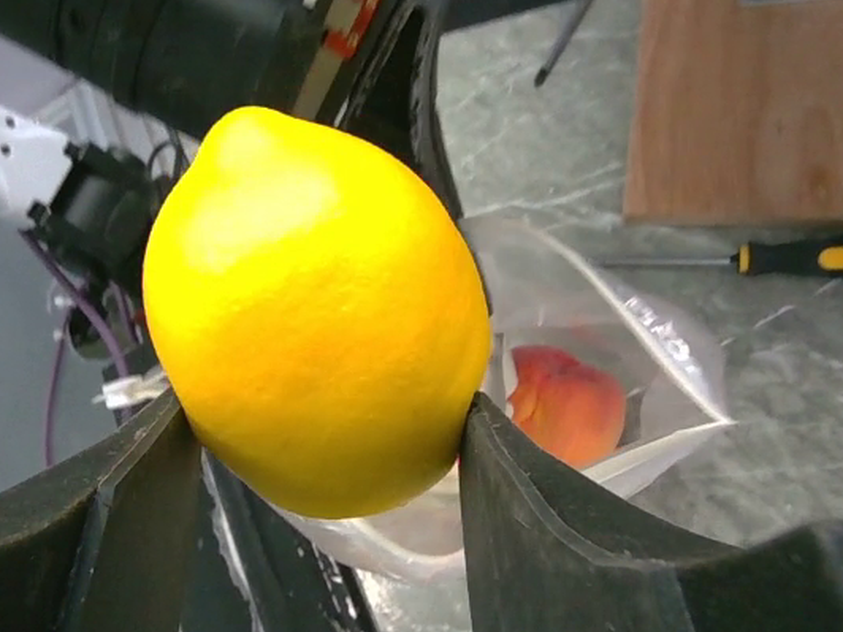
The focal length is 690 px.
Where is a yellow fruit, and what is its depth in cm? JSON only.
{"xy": [316, 304], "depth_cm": 11.6}
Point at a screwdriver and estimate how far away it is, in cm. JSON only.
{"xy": [840, 257], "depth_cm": 39.0}
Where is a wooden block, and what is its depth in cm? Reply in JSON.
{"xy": [816, 83], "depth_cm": 44.6}
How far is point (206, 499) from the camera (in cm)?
48.9
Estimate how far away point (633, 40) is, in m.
0.521
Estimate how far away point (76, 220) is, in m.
0.448
